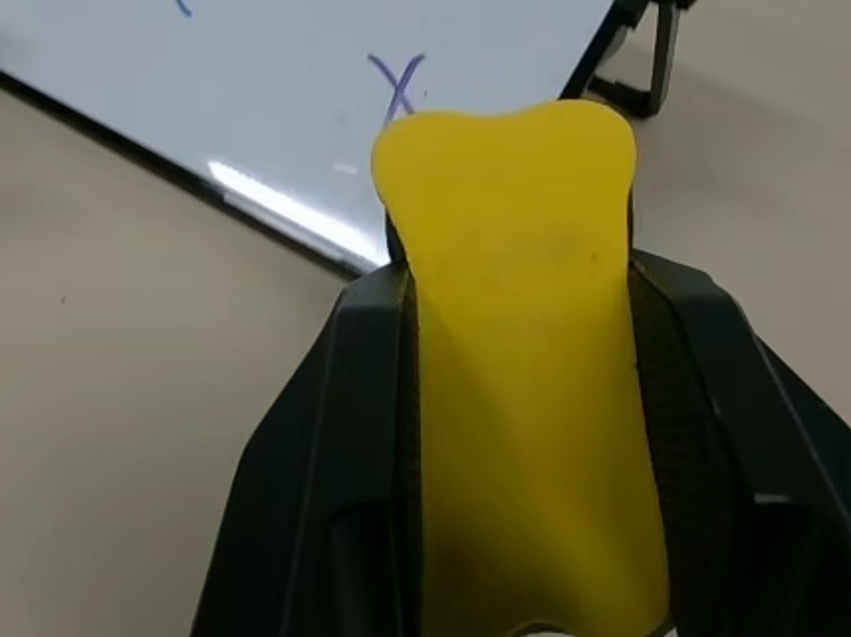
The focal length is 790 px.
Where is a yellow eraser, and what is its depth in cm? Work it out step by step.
Location: (524, 395)
Edge pixels: (501, 115), (541, 630)
Size in the image = √((541 − 501)² + (630 − 115)²) = 517 px
Physical size ≈ 6.1 cm
Depth = focal length × physical size / size in the image = 790 × 6.1 / 517 = 9.3 cm
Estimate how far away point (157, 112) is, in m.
0.248
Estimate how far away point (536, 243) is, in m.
0.095
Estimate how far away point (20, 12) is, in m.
0.271
